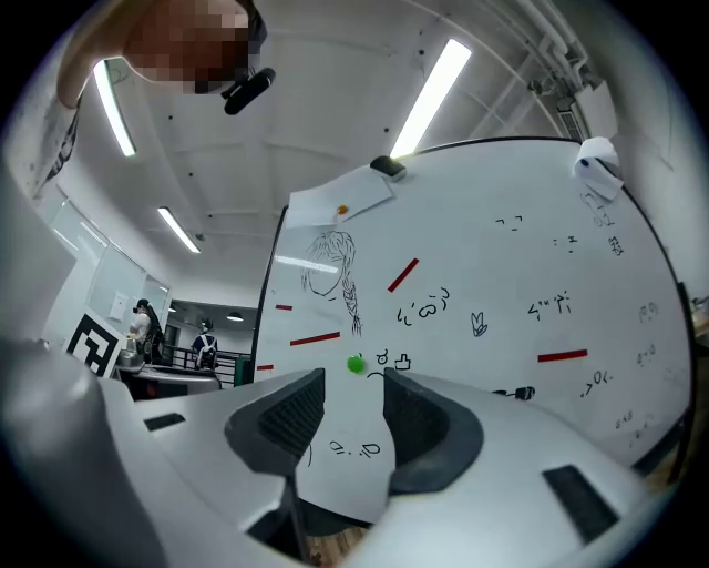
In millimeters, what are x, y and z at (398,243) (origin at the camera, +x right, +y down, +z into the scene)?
(90, -87, 333)

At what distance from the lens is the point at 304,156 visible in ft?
6.76

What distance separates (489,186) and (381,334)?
40.5cm

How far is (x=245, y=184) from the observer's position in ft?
7.67

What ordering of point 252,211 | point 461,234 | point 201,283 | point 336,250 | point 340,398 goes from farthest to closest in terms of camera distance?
point 201,283
point 252,211
point 336,250
point 461,234
point 340,398

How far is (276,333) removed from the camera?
0.38 m

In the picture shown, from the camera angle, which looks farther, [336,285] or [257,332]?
[257,332]

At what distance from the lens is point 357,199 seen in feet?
1.44

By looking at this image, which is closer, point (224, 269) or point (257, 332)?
point (257, 332)

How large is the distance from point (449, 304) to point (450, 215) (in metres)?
0.19

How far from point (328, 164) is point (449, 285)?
272.4 cm

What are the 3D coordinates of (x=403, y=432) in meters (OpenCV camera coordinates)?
(0.027, 0.081, 0.073)

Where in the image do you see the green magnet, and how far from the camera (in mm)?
(355,363), 274 mm

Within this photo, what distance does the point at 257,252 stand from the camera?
392.1cm

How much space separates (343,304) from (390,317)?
9.9cm

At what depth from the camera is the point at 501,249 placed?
239mm

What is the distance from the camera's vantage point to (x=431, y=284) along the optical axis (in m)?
0.27

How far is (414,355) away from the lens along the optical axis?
24.3cm
